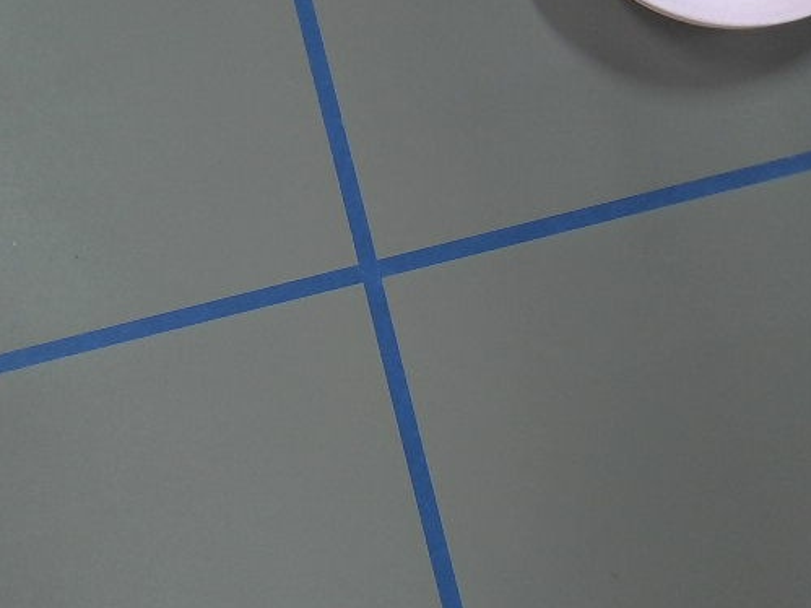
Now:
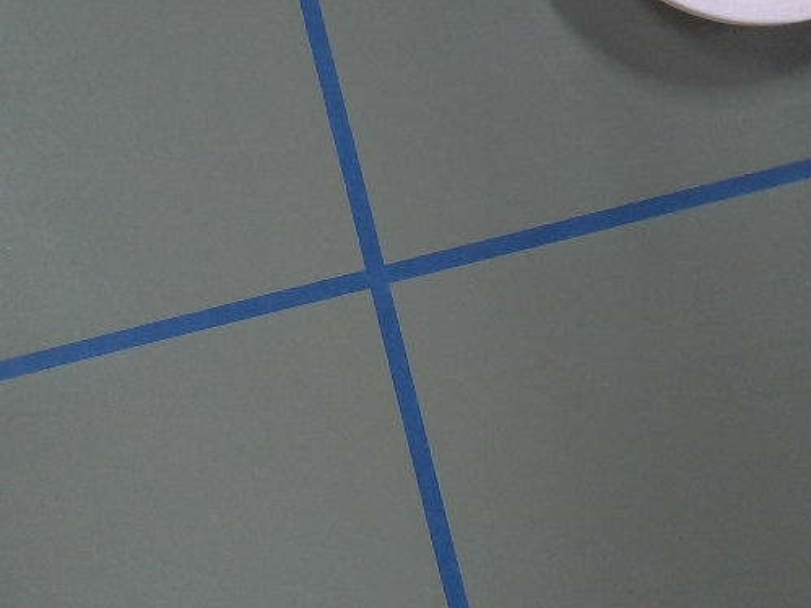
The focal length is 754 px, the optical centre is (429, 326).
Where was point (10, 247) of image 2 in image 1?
[16, 244]
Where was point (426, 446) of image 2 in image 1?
[417, 435]
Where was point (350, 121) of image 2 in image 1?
[343, 121]
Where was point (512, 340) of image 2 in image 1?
[500, 333]
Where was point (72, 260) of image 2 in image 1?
[75, 256]
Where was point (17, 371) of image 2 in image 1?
[21, 363]
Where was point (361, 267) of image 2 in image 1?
[354, 262]
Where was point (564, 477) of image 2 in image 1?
[551, 465]
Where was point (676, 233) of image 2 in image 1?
[659, 229]
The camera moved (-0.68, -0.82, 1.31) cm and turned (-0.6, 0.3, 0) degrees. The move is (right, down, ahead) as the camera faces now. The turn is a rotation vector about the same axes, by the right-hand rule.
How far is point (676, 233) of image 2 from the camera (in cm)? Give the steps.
In image 1: (659, 229)
Lens distortion: small
Without the rotation = (659, 229) rotated by (0.6, -0.3, 0) degrees = (655, 221)
Shift in x = 655 − 676 = -21 px
Pixels from centre = 655 − 429 = 226 px
Depth = (focal length × move right − pixels from centre × move ahead) / shift = (754 × (-0.68) − 226 × 1.31) / (-21) = (-512.72 − 296.06) / (-21) = -808.78 / (-21) = 38.5 cm
